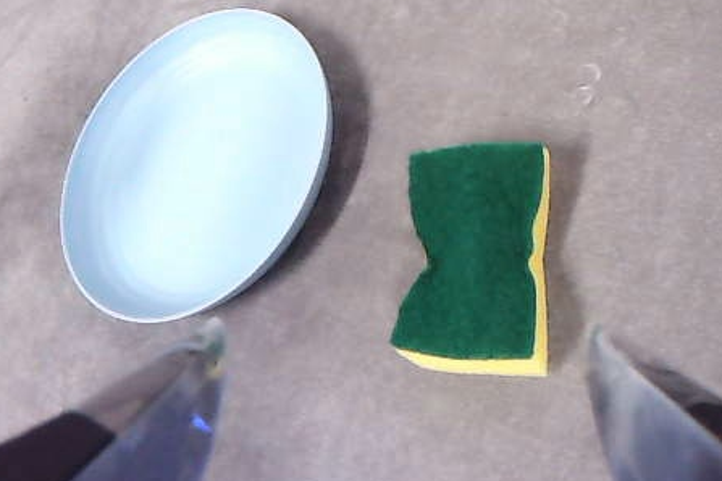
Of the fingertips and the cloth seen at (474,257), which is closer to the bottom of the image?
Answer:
The fingertips.
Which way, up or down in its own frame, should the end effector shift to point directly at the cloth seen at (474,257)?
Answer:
Down.
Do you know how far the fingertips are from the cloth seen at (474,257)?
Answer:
185 millimetres.
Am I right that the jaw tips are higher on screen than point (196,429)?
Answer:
Yes.
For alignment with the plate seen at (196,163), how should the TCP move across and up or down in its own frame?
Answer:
133 millimetres left, 70 millimetres down.
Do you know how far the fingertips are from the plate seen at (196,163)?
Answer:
355 millimetres.
